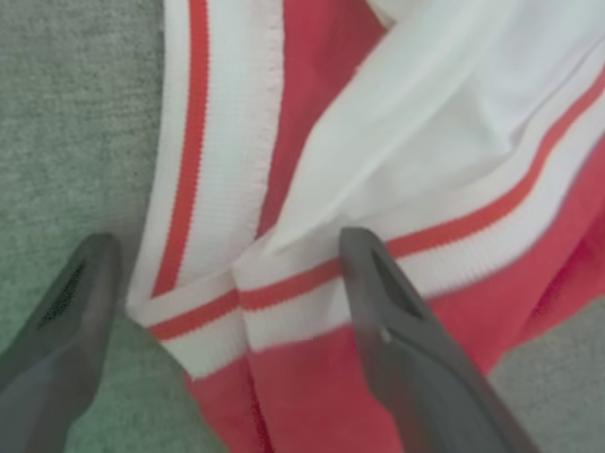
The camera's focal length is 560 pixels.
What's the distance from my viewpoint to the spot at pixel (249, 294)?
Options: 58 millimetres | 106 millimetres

106 millimetres

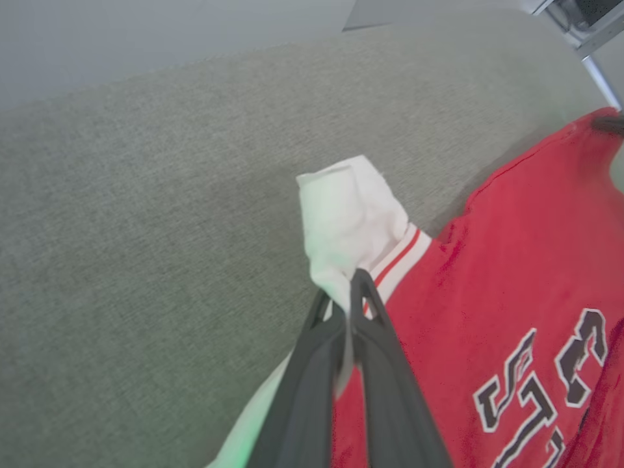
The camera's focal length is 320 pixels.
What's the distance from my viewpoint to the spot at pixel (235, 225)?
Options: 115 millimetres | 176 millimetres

176 millimetres

